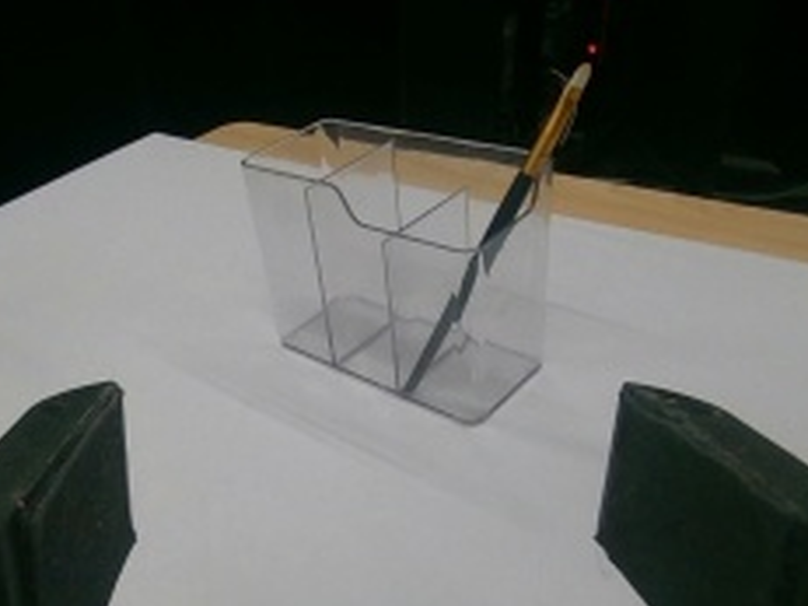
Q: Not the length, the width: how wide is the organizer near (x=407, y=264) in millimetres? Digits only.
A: 133
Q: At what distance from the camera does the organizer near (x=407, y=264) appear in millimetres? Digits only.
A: 307
